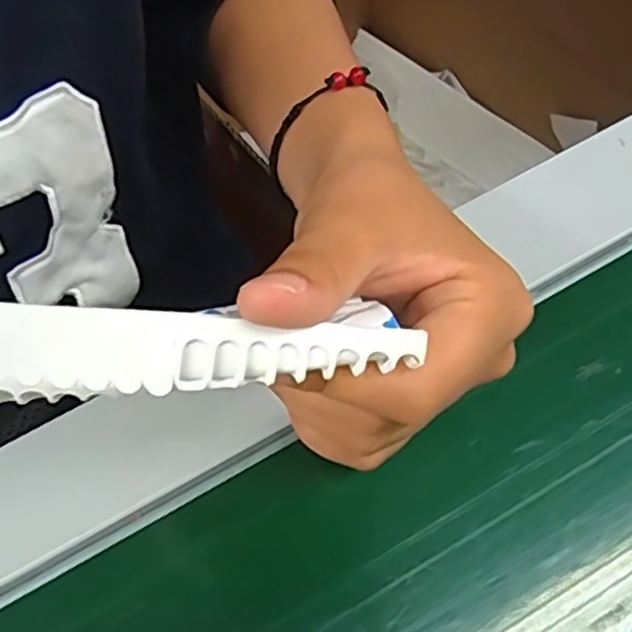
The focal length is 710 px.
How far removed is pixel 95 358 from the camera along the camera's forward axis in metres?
0.14

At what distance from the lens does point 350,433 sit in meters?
0.18

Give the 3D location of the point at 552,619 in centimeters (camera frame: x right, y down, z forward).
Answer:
(6.9, 8.7, 21.1)

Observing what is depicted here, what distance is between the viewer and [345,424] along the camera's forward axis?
0.18 metres

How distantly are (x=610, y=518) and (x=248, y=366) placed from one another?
5.42 inches

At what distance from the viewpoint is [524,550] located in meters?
0.22

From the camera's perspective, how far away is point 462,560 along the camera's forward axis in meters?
0.22

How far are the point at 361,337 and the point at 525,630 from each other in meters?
0.12

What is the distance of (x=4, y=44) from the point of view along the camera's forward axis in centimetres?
21.3

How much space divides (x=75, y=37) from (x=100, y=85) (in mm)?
21

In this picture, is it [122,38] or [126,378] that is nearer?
[126,378]

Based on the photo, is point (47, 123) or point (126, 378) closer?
point (126, 378)

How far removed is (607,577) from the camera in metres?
0.21

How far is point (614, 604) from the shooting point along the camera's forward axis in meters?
0.21

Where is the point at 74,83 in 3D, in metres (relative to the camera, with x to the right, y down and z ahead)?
(-0.080, -0.078, 0.236)

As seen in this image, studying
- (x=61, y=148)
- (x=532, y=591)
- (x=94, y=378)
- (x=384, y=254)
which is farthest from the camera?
(x=61, y=148)

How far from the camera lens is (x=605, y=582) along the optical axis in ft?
0.70

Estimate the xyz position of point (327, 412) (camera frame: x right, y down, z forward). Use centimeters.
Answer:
(0.3, 2.3, 17.5)

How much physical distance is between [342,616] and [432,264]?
111mm

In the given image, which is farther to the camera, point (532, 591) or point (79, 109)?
point (79, 109)

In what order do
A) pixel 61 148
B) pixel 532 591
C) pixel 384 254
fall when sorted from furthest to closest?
pixel 61 148, pixel 532 591, pixel 384 254

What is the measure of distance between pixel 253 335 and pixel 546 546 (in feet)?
0.42

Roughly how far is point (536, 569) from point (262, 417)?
0.10 m
